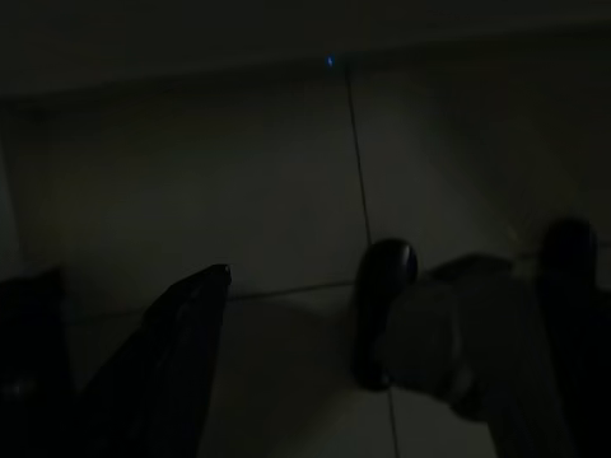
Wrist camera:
Estimate the real-world distance between the point at <246, 303> and the point at <318, 199>.
A. 0.157m
B. 0.073m
C. 0.339m
A
From where this photo was taken, how far away is the point at <186, 210>?
A. 6.458m
B. 2.973m
C. 1.369m
D. 0.630m
D
Let me know whether the point at <495, 266> is farther from the camera than 0.18m.
A. Yes
B. No
A
Please compute the straight-line distance between the point at <264, 196> and the point at <458, 401>.
A. 0.100m
B. 0.377m
C. 0.051m
D. 0.194m
B
